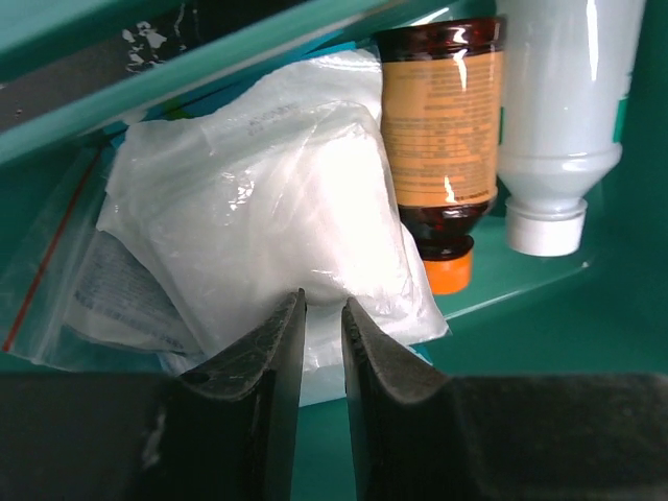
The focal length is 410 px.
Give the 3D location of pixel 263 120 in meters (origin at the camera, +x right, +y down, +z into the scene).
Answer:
(-0.018, -0.037, 0.115)

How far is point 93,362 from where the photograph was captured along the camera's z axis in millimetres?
112

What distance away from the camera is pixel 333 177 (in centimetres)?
12.1

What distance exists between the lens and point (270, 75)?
11.7 centimetres

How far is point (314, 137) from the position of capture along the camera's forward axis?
4.64 inches

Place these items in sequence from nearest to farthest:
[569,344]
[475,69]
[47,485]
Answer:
[47,485] < [475,69] < [569,344]

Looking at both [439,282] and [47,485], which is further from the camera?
[439,282]

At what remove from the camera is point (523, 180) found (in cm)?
14.8

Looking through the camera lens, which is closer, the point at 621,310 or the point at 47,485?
the point at 47,485

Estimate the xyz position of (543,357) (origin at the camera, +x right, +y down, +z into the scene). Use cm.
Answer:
(9.6, 4.6, 17.9)

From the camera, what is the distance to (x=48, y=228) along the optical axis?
101 millimetres

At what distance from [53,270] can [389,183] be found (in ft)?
0.319

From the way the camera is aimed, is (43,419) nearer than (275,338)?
Yes

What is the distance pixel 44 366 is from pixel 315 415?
118mm

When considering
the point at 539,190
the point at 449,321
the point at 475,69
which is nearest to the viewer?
the point at 475,69

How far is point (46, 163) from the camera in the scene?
103 millimetres

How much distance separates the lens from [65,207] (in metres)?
0.107

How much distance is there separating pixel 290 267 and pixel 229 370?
0.050 m

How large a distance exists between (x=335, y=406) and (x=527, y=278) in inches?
4.61

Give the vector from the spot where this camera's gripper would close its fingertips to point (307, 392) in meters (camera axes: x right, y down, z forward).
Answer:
(-0.006, 0.041, 0.027)

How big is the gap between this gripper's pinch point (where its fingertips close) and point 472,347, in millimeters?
90

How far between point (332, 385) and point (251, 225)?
8.8 centimetres

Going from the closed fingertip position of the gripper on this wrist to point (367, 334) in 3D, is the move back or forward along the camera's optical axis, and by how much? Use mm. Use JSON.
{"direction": "back", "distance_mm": 45}

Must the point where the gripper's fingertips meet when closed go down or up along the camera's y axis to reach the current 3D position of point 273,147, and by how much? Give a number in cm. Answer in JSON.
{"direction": "up", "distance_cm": 4.9}

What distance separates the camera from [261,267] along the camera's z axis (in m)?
0.125

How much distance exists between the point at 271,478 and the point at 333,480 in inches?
3.96

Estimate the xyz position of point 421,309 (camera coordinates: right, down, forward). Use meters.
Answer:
(0.034, 0.020, 0.147)
